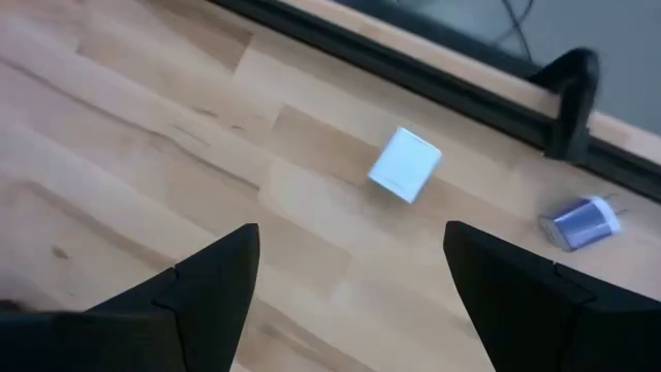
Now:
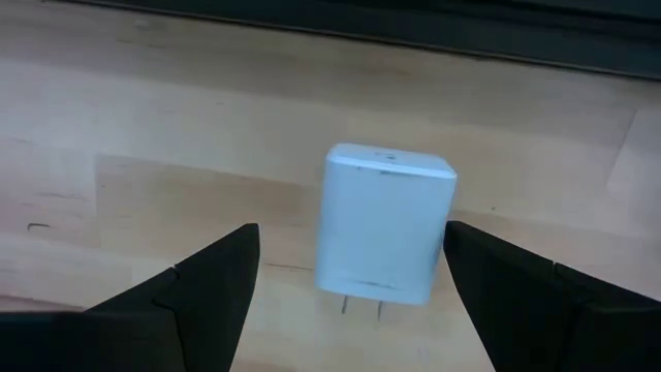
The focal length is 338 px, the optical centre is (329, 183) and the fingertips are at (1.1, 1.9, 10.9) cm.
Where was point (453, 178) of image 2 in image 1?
[440, 153]
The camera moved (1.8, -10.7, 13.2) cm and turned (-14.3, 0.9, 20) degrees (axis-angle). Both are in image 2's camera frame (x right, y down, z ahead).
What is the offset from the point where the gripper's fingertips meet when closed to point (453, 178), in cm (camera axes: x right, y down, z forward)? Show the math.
Match in image 1: (440, 153)
Lens distortion: small
With the camera's turn undone = (440, 153) rotated by (14.3, -0.9, -20) degrees = (408, 27)
Parallax in y = 27 − 178 = -151 px
Pixels from centre = 27 − 183 = -156 px
Depth = (focal length × move down − pixels from centre × move ahead) ÷ parallax = (338 × (-10.7) − (-156) × 13.2) ÷ (-151) = (-3616.6 − (-2059.2)) ÷ (-151) = -1557.4 ÷ (-151) = 10.3 cm
Right of the camera = (x − centre x) × depth ÷ focal length = (453 − 329) × 10.3 ÷ 338 = 3.8 cm
Down from the camera = (y − centre y) × depth ÷ focal length = (178 − 183) × 10.3 ÷ 338 = -0.2 cm
From the fingertips = (right, down, depth) − fingertips = (3.8, -0.2, 10.3) − (1.1, 1.9, 10.9) = (2.7, -2.1, -0.6) cm
Would closing now pinch that exact spot? no
